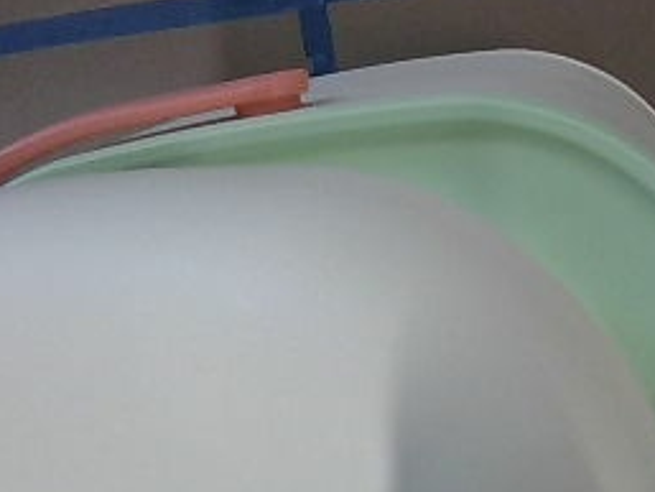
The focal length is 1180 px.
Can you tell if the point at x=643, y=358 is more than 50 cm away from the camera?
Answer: No
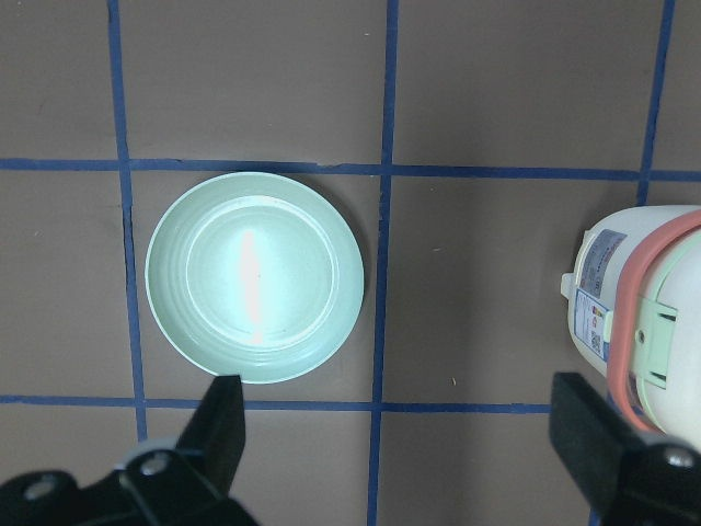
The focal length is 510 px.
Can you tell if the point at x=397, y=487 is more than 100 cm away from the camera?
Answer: No
